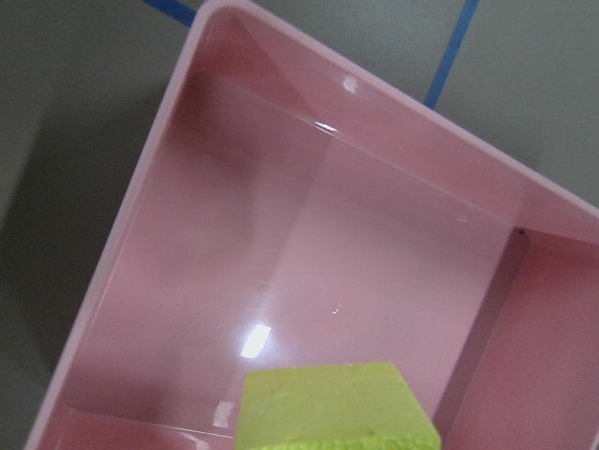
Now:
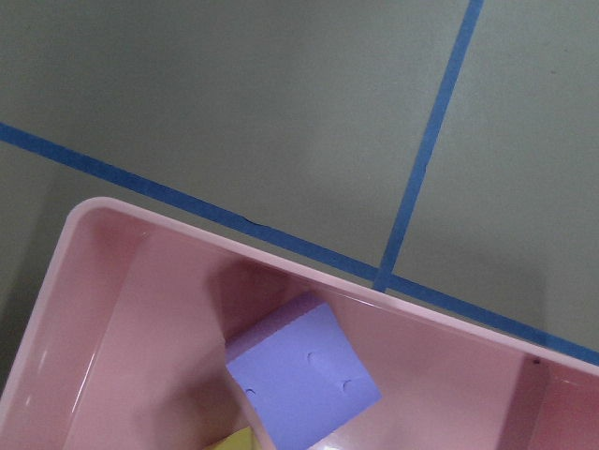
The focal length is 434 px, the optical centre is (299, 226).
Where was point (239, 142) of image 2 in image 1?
out of view
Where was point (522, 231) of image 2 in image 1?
[530, 115]
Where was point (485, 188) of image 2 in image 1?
[508, 71]
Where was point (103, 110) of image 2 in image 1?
out of view
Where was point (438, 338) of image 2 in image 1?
[452, 205]
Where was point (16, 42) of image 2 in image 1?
out of view
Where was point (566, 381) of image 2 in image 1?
[544, 247]
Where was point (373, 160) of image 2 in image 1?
[420, 27]
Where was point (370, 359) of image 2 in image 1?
[395, 219]
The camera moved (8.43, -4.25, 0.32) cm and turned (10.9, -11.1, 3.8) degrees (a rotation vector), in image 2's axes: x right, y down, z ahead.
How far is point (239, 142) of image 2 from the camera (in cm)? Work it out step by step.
In image 1: out of view, so can't triangulate
Depth by eye ≈ 28.4 cm
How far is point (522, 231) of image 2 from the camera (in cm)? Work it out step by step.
In image 1: (530, 115)
Lens distortion: small
Without the rotation = (530, 115) rotated by (-10.9, 11.1, -3.8) degrees = (634, 172)
Parallax in x = 634 − 522 = 112 px
Pixels from centre = 634 − 299 = 335 px
Depth = (focal length × move right − pixels from centre × move ahead) / parallax = (434 × 8.43 − 335 × 0.32) / 112 = (3658.62 − 107.2) / 112 = 3551.42 / 112 = 31.7 cm
